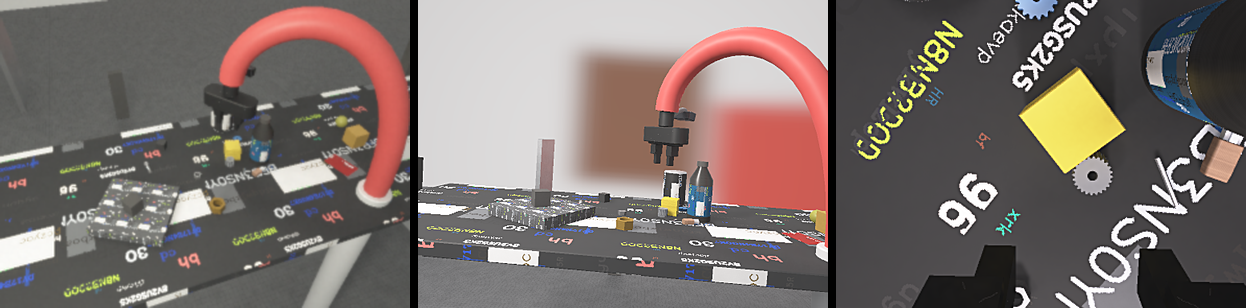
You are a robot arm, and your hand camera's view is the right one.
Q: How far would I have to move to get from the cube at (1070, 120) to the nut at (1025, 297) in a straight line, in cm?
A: 14.3
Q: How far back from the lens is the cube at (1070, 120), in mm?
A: 223
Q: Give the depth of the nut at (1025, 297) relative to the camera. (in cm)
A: 29.0
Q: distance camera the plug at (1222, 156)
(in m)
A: 0.257
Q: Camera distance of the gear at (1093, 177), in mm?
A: 260
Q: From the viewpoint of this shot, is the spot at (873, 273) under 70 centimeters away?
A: yes
